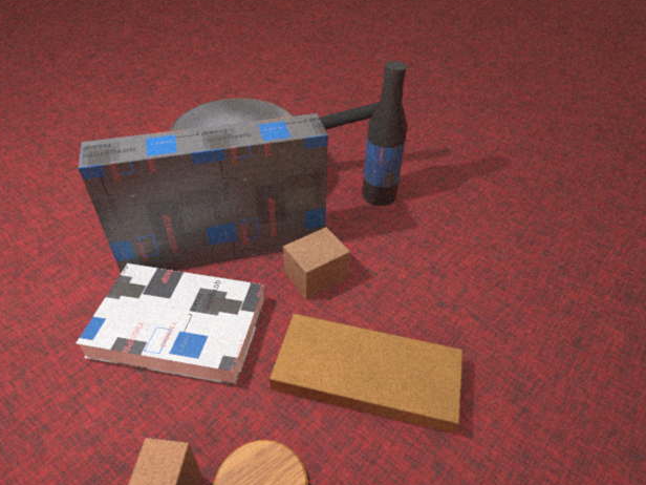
1. Tell me which of the bottle at pixel (x=386, y=140) and the spot at (x=84, y=338) sits nearer to the lens.
spot at (x=84, y=338)
2. The spot at (x=162, y=266) and the spot at (x=439, y=421): which one is nearer to the camera?
spot at (x=439, y=421)
3. closer one? the spot at (x=469, y=43) / the spot at (x=295, y=330)
spot at (x=295, y=330)
4. Compute the depth of the box at pixel (x=209, y=190) in camera coordinates. In centimetres, please.
63.4
